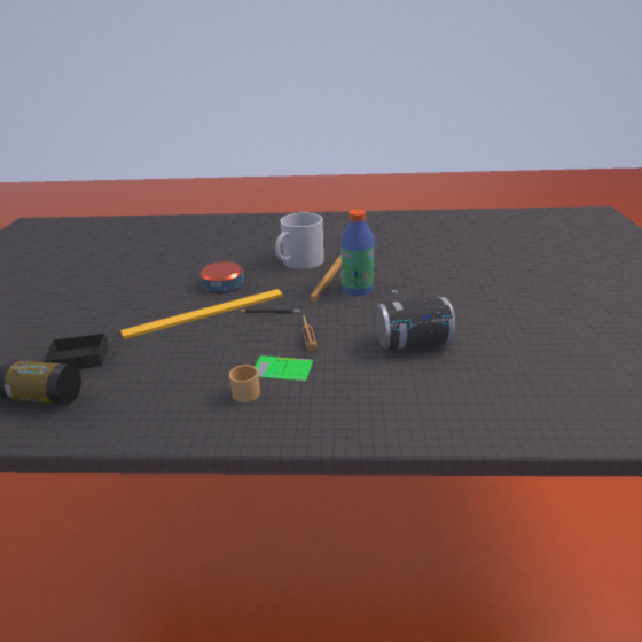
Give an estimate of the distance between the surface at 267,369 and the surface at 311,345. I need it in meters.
~0.081 m.
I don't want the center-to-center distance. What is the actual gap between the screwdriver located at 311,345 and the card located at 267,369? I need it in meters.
~0.020 m.
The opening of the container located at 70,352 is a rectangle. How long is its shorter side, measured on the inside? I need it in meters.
~0.060 m.
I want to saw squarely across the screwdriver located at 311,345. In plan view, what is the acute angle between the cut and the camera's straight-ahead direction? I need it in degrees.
~81 deg.
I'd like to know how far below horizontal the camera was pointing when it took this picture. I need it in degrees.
~31 deg.
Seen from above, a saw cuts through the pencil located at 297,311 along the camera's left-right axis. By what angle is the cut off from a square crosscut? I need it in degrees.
~84 deg.
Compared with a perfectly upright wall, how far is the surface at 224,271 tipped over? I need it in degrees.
~89 deg.
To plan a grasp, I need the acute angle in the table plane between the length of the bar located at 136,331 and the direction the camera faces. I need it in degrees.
~63 deg.
